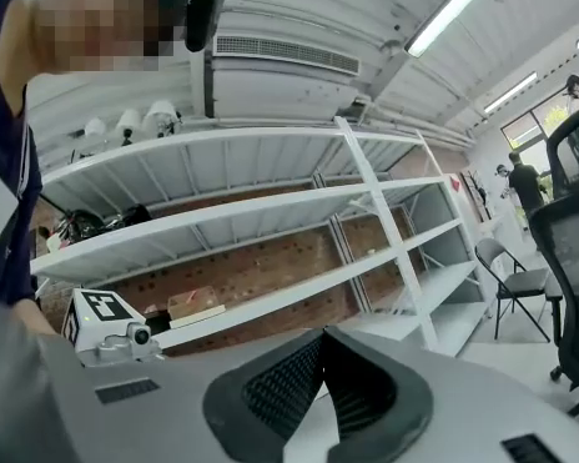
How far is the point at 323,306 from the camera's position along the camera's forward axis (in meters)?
1.400

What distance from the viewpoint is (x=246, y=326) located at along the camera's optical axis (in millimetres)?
1231

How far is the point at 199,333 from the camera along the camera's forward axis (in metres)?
0.609

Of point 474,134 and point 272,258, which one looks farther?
point 474,134

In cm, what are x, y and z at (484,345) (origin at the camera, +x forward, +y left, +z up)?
(82.1, -143.3, -88.8)

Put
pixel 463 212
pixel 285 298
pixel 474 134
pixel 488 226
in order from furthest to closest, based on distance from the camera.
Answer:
1. pixel 474 134
2. pixel 488 226
3. pixel 463 212
4. pixel 285 298

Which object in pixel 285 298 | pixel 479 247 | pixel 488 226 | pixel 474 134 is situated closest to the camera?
pixel 285 298

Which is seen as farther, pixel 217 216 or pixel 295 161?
pixel 295 161

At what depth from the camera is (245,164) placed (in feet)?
3.981

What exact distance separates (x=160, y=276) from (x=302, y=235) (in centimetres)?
110.0

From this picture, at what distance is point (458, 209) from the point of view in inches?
50.16

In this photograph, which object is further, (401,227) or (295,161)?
(401,227)

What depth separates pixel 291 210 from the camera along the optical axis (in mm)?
1093

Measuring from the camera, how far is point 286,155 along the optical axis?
1.253 m

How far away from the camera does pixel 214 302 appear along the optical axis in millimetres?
725

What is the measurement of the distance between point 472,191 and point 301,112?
3390 mm

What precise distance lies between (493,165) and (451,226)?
13.332ft

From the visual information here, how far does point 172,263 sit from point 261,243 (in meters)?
0.630

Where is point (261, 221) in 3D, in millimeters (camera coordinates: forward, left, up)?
(1109, 164, 58)

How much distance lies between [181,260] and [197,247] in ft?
0.461

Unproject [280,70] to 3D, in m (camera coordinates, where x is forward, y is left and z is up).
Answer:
(1.282, 0.128, 1.307)

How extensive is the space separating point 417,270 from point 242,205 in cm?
187.9

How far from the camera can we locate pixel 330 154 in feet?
4.505
